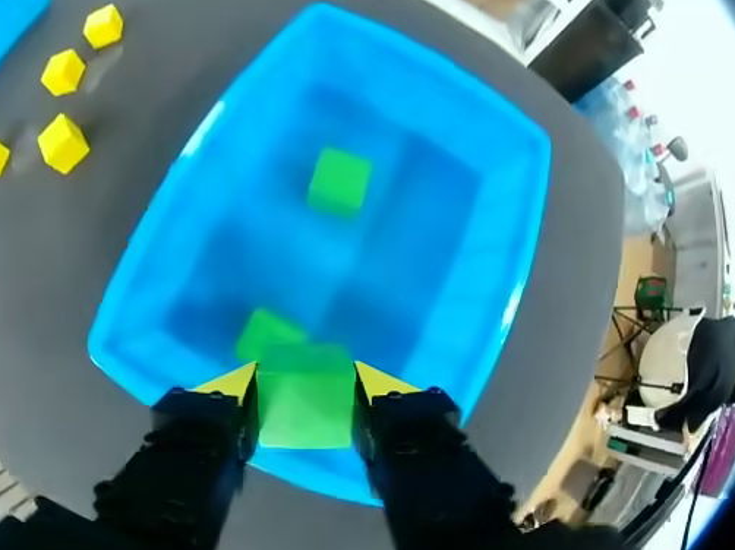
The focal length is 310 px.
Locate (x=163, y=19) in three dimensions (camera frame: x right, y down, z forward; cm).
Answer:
(-18.1, -24.2, 16.6)

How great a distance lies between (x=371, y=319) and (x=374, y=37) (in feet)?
0.558

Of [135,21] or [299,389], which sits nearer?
[299,389]

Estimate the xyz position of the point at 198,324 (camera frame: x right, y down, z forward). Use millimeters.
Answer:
(-101, 31, 166)

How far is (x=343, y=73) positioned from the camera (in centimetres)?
17.5

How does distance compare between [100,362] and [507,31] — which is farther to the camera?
[507,31]

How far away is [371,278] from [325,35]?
0.155 meters

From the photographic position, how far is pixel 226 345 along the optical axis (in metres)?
0.170

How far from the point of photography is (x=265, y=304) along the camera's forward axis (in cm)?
17.8

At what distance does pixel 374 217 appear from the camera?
0.196 m

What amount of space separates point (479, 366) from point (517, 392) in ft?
0.431

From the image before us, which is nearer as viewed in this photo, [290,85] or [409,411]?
[409,411]

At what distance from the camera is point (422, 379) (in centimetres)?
17.6

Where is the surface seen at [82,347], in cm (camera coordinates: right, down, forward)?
(-19.8, 5.8, 14.6)

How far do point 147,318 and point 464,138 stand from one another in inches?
8.94

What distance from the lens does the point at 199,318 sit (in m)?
0.167

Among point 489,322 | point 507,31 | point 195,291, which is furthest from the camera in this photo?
point 507,31

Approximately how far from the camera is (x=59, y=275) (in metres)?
0.143

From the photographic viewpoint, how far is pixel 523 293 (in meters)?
0.229

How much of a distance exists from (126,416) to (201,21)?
0.335m

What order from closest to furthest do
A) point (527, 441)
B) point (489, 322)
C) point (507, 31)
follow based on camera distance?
1. point (489, 322)
2. point (527, 441)
3. point (507, 31)

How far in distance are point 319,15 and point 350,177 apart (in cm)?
10.0

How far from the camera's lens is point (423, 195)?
205 millimetres
